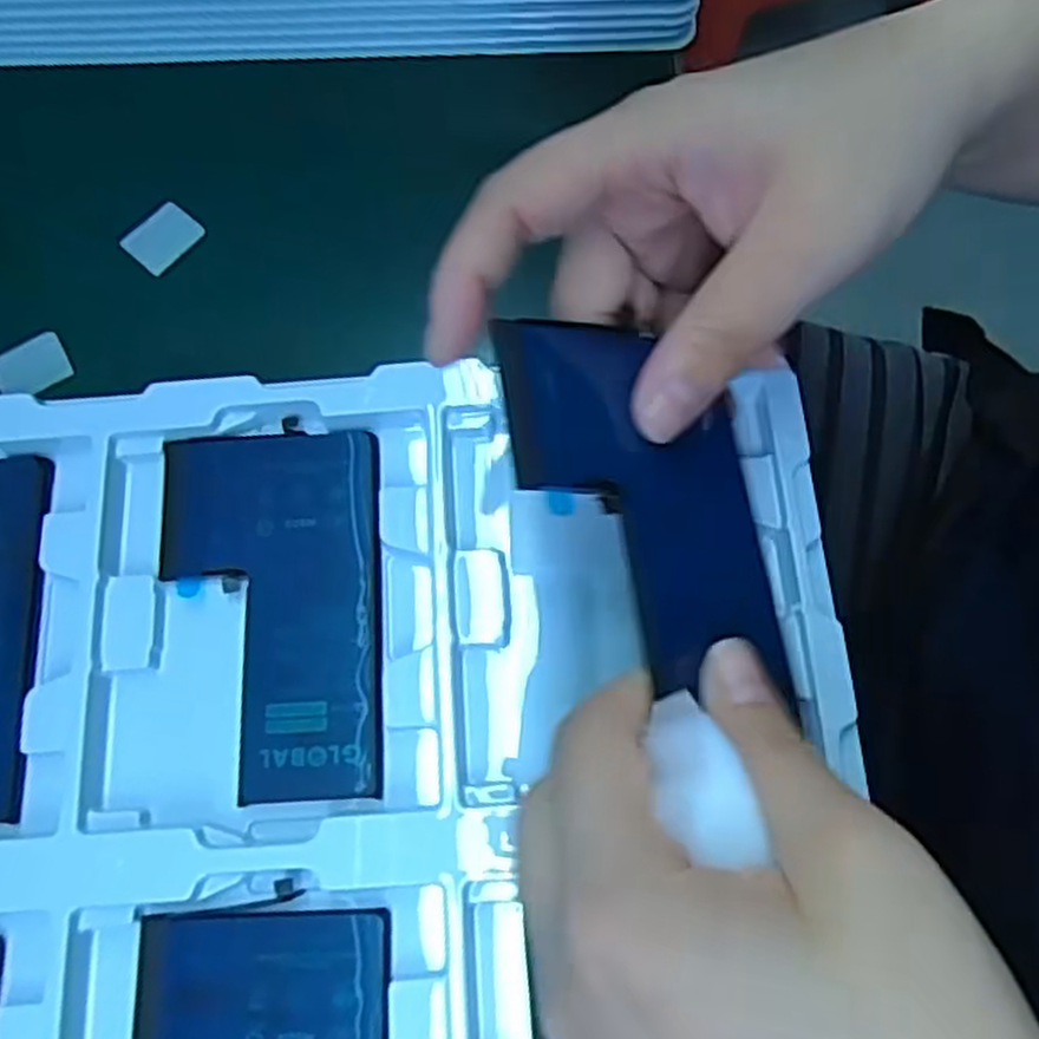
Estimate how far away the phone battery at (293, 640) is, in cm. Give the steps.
Edges: (263, 435), (273, 804)
True span: about 10.9 cm
Span in the image = sqrt((273 - 263)^2 + (804 - 435)^2) = 369 px
Focal length: about 900 px
Distance = focal length * true span / span in the image = 900 * 10.9 / 369 = 26.6 cm
